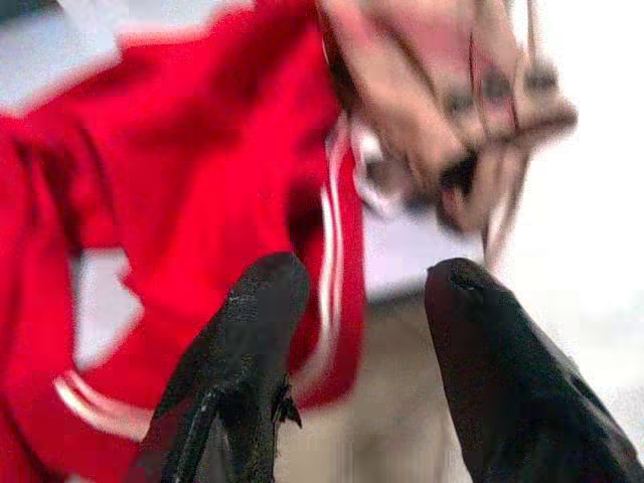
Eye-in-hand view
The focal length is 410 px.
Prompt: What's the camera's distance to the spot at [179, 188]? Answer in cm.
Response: approximately 15.5 centimeters

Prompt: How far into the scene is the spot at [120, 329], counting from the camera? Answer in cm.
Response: approximately 18.8 centimeters

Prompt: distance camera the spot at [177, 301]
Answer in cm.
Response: approximately 14.3 centimeters

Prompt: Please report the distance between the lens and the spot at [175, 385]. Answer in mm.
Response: approximately 62 millimeters

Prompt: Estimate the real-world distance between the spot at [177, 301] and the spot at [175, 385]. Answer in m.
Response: approximately 0.086 meters

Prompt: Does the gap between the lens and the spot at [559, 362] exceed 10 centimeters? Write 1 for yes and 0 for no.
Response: 0

